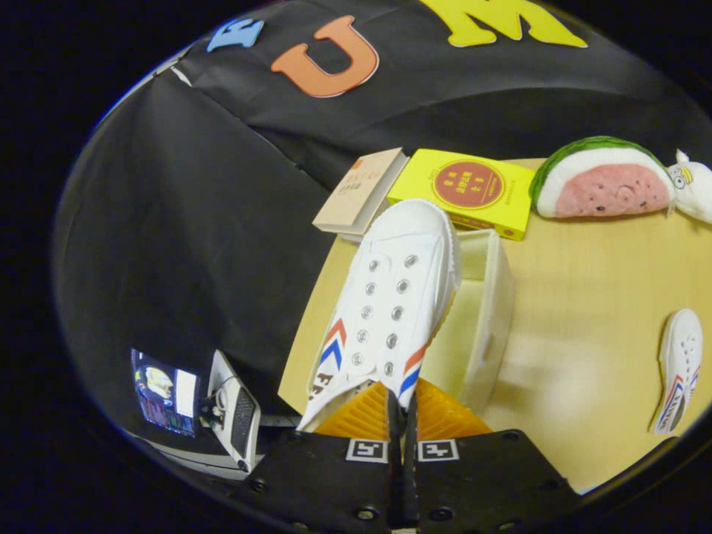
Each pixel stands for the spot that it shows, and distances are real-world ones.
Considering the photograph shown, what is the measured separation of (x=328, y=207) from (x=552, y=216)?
48.2cm

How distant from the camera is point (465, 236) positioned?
0.788 feet

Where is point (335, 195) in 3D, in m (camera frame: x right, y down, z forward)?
(-0.057, -0.204, 0.576)

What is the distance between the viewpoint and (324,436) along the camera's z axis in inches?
2.67

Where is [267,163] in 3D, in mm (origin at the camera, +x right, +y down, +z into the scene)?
(-363, -446, 791)

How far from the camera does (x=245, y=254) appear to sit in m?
0.84

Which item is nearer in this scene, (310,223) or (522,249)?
(522,249)

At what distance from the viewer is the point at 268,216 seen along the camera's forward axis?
857 mm

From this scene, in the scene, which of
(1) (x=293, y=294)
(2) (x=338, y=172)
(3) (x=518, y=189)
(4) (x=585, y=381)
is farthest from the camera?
(1) (x=293, y=294)

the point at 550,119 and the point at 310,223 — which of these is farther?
the point at 310,223

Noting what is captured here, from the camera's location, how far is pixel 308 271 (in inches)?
38.60

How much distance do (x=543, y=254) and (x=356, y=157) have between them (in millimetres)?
641

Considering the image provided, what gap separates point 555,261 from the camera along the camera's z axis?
28.4 centimetres

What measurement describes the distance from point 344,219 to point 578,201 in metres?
0.44

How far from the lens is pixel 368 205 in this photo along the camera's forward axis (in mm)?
474

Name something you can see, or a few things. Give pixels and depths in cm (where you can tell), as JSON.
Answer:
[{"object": "table", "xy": [594, 297], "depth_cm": 21.2}, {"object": "shoe", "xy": [386, 303]}]

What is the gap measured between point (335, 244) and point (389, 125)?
0.44 meters

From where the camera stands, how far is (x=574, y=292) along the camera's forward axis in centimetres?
24.1
